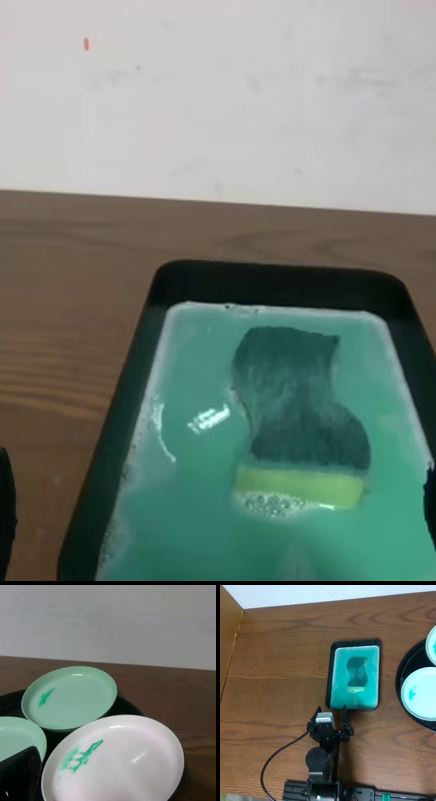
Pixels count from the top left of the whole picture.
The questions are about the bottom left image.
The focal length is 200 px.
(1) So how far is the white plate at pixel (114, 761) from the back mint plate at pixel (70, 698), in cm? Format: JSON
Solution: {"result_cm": 18.3}
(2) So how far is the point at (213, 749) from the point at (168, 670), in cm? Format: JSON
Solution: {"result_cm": 30.7}
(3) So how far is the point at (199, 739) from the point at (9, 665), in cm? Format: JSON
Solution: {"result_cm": 58.3}
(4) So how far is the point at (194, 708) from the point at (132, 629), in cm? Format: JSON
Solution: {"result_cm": 28.7}
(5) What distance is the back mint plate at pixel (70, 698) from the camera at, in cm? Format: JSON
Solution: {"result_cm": 41.6}
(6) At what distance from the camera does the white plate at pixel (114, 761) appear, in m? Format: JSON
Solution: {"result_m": 0.280}
